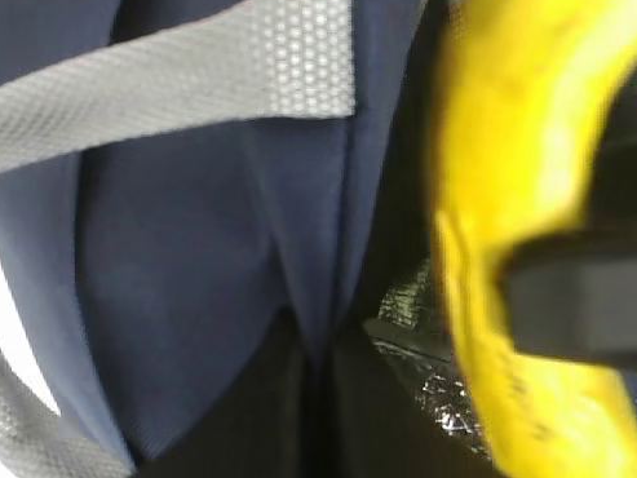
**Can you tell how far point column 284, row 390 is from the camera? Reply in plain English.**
Looking through the camera, point column 284, row 390 is about 3.4 inches away.

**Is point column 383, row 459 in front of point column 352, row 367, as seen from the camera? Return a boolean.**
true

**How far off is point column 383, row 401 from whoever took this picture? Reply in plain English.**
Along the camera's viewing axis, point column 383, row 401 is 3.4 inches out.

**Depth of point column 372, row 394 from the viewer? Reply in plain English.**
The range from the camera to point column 372, row 394 is 3.4 inches.

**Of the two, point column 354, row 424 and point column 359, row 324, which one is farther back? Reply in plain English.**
Of point column 354, row 424 and point column 359, row 324, the one farther from the camera is point column 359, row 324.

